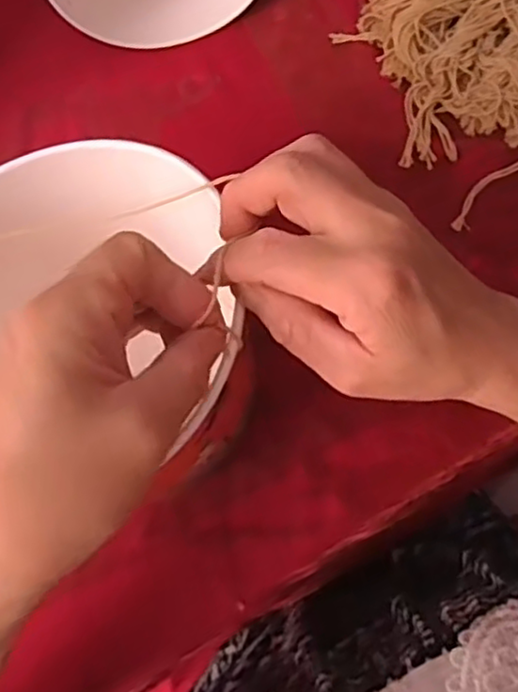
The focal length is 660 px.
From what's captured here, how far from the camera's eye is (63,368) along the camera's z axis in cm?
21.5

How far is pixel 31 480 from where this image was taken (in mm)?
212

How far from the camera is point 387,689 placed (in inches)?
11.78

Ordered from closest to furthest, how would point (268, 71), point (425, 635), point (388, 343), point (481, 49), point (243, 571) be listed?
point (388, 343), point (425, 635), point (243, 571), point (481, 49), point (268, 71)

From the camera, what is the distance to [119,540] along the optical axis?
396 millimetres

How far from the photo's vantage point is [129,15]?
1.759ft

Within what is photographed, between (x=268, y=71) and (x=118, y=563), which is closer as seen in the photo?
(x=118, y=563)

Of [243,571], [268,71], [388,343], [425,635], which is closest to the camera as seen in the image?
[388,343]

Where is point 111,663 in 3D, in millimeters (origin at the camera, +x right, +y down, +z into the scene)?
(-72, 155, 393)

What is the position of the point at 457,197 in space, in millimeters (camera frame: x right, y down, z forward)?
(133, -99, 423)

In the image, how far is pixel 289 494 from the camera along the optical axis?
38.7 cm

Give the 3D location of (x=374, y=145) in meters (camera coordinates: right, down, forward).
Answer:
(0.082, -0.142, 0.445)

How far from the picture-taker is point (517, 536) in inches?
22.40

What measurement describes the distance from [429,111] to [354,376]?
0.869 feet

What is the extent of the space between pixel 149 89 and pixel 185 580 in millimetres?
336

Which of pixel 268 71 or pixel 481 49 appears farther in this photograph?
pixel 268 71

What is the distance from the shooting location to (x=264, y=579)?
15.01 inches

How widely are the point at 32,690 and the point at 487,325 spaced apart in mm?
285

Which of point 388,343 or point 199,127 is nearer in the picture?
point 388,343

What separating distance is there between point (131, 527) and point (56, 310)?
20.5 cm

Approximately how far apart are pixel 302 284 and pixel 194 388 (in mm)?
54

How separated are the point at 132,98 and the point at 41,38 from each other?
0.112m

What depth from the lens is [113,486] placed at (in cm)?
22.2
